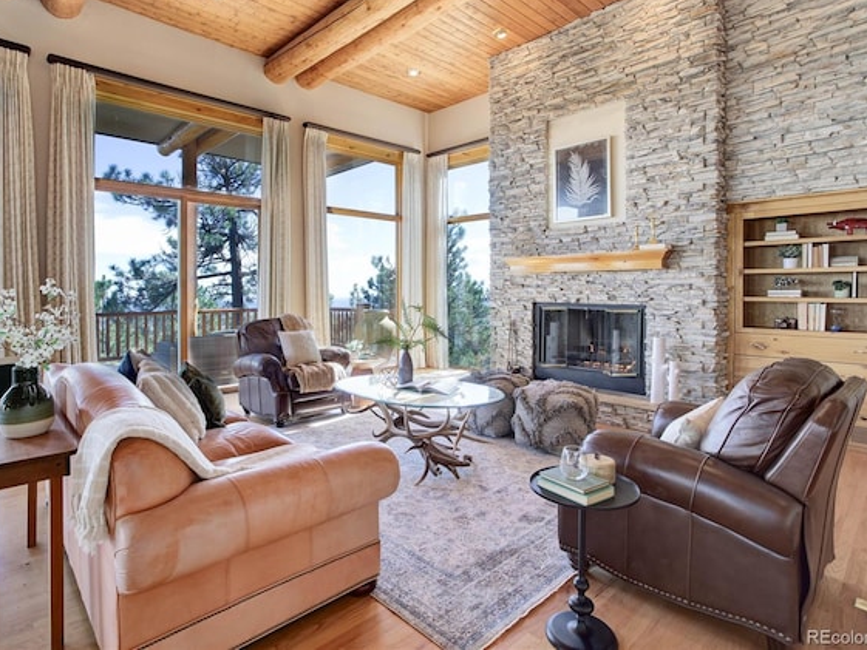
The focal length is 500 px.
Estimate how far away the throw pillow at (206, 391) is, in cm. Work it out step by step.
Endpoints: (187, 362), (220, 427)
True span ≈ 42.2 cm
Span in pixels = √((220 − 187)² + (427 − 362)²) = 73 px
Depth = focal length × true span / span in pixels = 500 × 42.2 / 73 = 289.0 cm
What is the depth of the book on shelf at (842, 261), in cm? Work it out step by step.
Endpoints: (830, 261), (859, 261)
True span ≈ 24.1 cm
Span in pixels = 859 − 830 = 29 px
Depth = focal length × true span / span in pixels = 500 × 24.1 / 29 = 415.5 cm
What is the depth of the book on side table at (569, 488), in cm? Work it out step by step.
Endpoints: (538, 473), (612, 498)
True span ≈ 25.8 cm
Span in pixels = √((612 − 538)² + (498 − 473)²) = 78 px
Depth = focal length × true span / span in pixels = 500 × 25.8 / 78 = 165.4 cm
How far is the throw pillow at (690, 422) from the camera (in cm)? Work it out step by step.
Endpoints: (719, 397), (691, 448)
True span ≈ 24.0 cm
Span in pixels = √((719 − 691)² + (448 − 397)²) = 58 px
Depth = focal length × true span / span in pixels = 500 × 24.0 / 58 = 206.9 cm
